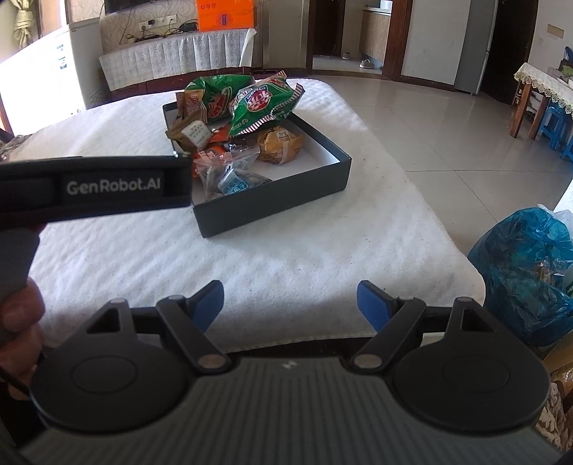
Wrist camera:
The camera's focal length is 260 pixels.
What is the true 3D distance from the spot at pixel (x=103, y=123) to the spot at pixel (x=169, y=18)?
A. 1970 mm
B. 1029 mm
A. 1970 mm
farther from camera: the spot at pixel (x=280, y=258) or the spot at pixel (x=290, y=68)?
A. the spot at pixel (x=280, y=258)
B. the spot at pixel (x=290, y=68)
B. the spot at pixel (x=290, y=68)
distance camera the spot at pixel (x=290, y=319)
A. 190 mm
B. 95 mm
A. 190 mm
What's the distance to the spot at pixel (x=156, y=111) from the camera position?
A. 268 mm
B. 477 mm
C. 150 mm
B. 477 mm
Identify the one closer to the camera: the spot at pixel (x=103, y=123) or the spot at pixel (x=169, y=18).
A. the spot at pixel (x=103, y=123)
B. the spot at pixel (x=169, y=18)
A. the spot at pixel (x=103, y=123)
